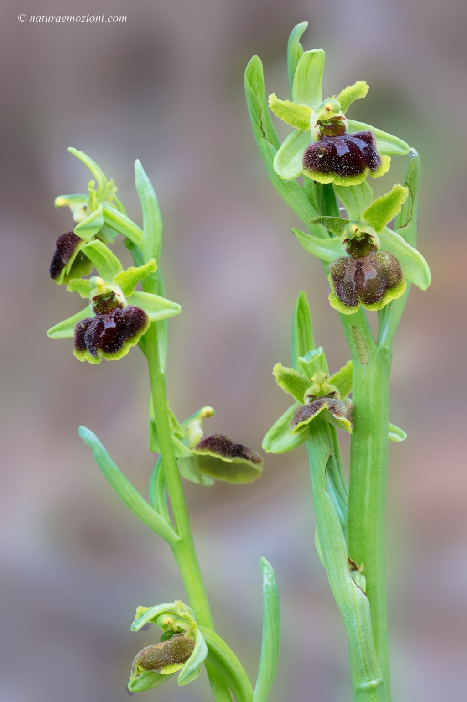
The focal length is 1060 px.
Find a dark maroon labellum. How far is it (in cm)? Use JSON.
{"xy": [343, 154], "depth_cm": 14.7}
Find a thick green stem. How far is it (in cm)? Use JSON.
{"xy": [371, 484], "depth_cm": 15.6}
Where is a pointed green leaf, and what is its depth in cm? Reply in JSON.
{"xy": [272, 142], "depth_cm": 16.3}
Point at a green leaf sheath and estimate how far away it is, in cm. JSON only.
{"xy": [128, 488], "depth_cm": 16.4}
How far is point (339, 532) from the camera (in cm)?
15.3
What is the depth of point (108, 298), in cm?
16.1
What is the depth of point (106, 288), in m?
0.161
